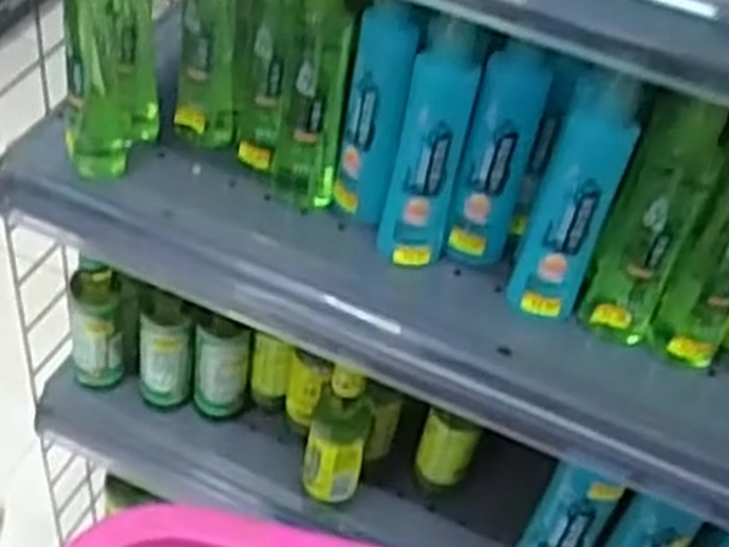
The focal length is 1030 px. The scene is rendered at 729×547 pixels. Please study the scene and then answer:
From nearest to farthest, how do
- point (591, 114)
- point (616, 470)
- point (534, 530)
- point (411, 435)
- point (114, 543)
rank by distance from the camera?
point (591, 114), point (114, 543), point (616, 470), point (534, 530), point (411, 435)

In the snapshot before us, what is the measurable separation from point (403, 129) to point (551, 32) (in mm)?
96

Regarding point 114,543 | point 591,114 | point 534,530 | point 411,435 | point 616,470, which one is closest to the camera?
point 591,114

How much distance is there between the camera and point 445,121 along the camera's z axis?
0.53 m

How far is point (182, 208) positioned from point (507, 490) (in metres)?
0.31

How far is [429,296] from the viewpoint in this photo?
609mm

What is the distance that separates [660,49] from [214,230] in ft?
0.93

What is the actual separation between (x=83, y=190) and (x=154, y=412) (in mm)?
243

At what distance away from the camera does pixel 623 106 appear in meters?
0.48

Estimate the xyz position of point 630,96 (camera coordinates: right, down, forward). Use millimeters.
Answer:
(122, -81, 481)

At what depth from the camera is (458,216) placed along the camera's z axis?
1.922 ft

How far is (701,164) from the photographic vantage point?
502 millimetres

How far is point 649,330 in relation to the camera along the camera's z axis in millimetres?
575

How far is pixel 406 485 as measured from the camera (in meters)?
0.77

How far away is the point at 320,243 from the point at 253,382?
7.43 inches

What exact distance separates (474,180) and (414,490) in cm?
29.2

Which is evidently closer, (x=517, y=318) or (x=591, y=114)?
(x=591, y=114)

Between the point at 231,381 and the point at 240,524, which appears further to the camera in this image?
the point at 231,381

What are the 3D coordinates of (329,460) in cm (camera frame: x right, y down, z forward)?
(-2.4, 12.6, 69.9)

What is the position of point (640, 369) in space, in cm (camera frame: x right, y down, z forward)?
(15.4, 5.4, 58.4)

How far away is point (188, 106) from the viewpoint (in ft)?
2.05

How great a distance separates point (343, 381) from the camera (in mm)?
656

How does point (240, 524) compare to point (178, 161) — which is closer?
point (240, 524)
